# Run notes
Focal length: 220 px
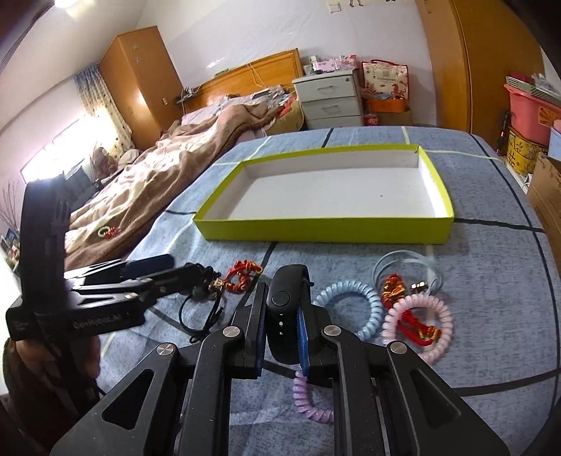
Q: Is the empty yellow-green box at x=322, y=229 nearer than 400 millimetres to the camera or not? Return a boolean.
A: true
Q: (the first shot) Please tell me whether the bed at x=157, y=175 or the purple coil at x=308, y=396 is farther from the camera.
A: the bed
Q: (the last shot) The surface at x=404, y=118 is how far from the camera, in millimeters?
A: 1201 millimetres
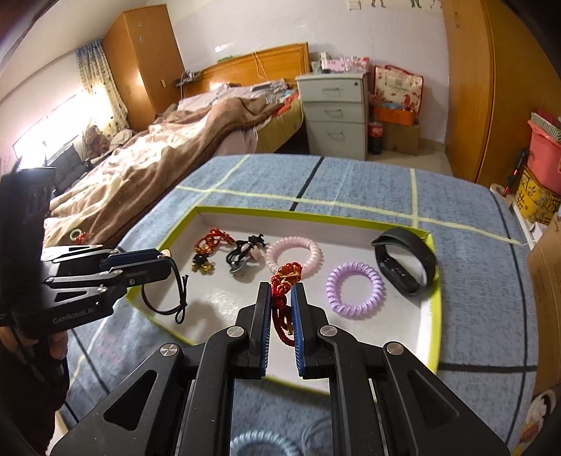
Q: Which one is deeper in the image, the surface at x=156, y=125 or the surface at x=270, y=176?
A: the surface at x=156, y=125
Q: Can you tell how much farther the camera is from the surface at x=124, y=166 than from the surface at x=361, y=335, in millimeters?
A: 735 millimetres
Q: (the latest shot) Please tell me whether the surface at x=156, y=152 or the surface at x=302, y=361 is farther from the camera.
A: the surface at x=156, y=152
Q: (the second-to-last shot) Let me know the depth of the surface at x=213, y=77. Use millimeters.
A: 1660 millimetres
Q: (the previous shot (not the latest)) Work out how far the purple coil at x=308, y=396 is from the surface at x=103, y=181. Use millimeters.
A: 2554 millimetres
